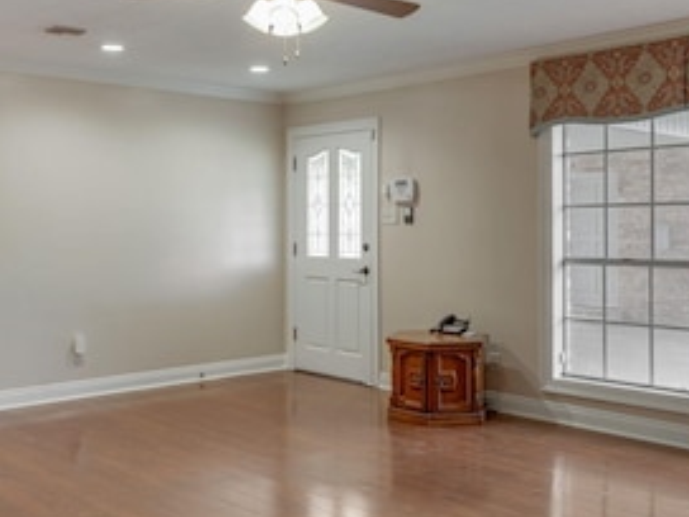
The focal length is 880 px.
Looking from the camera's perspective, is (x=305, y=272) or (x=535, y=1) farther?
(x=305, y=272)

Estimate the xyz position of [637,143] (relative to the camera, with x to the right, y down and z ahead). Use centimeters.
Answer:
(181, -73, 562)

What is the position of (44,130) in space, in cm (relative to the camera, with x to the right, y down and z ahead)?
(-219, -93, 624)

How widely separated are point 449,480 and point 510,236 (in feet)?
6.82

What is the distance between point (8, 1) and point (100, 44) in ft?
3.64

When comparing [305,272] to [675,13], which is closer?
[675,13]

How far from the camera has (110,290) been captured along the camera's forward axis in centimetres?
665

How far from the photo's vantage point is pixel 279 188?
7.80 m

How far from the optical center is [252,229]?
7.61 meters

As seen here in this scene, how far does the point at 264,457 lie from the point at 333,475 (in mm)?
506

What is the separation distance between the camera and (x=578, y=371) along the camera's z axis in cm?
592

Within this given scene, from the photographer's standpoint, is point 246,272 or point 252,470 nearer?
point 252,470

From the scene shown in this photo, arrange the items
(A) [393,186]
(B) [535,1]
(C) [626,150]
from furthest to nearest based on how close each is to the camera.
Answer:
(A) [393,186] → (C) [626,150] → (B) [535,1]

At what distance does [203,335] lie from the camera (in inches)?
287

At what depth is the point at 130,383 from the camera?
680 cm

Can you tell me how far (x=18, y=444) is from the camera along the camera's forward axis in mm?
5146

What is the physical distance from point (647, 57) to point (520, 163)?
1.09 metres

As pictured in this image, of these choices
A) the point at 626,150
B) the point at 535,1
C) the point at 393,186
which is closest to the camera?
the point at 535,1

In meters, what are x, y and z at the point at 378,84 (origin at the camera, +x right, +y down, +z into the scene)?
(0.26, -1.37, 6.90)

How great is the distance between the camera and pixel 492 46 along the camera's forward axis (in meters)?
5.82

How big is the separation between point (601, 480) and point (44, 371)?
152 inches

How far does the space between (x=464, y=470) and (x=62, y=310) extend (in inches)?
127

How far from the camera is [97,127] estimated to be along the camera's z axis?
653cm
